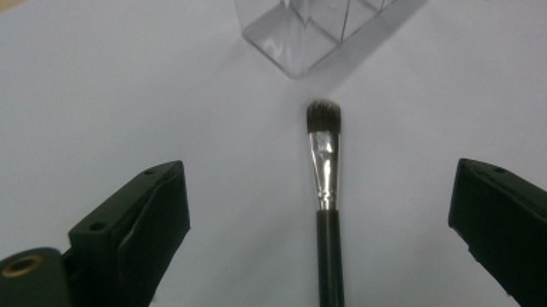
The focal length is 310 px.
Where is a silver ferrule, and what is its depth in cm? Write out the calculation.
Pixel: (323, 139)
Opposite edges: (324, 132), (324, 209)
Size in pixels = 209 - 132 = 77 px
Real size ≈ 4.4 cm
Depth = focal length × real size / size in pixels = 310 × 4.4 / 77 = 17.7 cm
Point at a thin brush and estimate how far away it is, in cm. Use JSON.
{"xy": [323, 110], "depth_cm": 18.2}
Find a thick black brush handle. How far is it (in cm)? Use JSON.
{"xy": [327, 216], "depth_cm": 16.0}
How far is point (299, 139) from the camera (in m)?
0.187
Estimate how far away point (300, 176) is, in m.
0.178
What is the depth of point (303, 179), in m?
0.177
